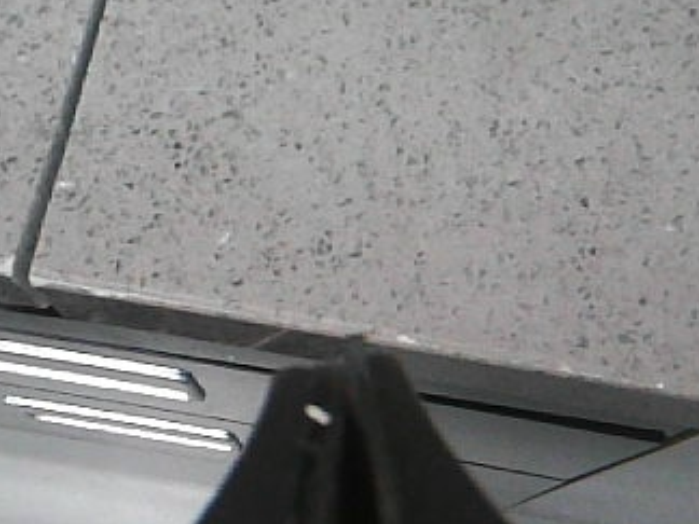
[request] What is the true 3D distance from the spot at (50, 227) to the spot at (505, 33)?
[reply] about 0.133 metres
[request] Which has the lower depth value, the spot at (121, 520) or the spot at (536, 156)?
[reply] the spot at (536, 156)
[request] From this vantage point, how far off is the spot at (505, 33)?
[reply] about 0.289 metres
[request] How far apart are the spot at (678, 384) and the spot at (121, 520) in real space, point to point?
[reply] about 0.857 metres
